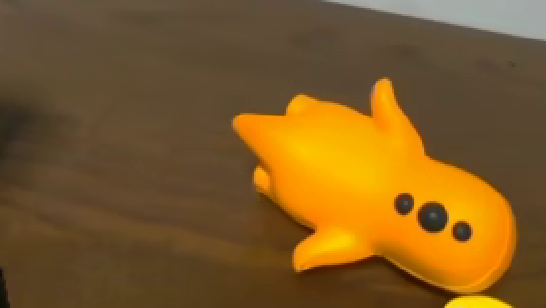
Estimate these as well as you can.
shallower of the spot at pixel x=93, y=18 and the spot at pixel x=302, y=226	spot at pixel x=302, y=226
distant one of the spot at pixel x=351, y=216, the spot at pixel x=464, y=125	spot at pixel x=464, y=125
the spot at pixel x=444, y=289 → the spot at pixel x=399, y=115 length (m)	0.093
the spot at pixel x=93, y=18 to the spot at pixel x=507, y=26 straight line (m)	0.387
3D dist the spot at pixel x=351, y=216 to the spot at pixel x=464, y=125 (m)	0.184
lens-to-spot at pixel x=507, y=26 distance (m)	0.609
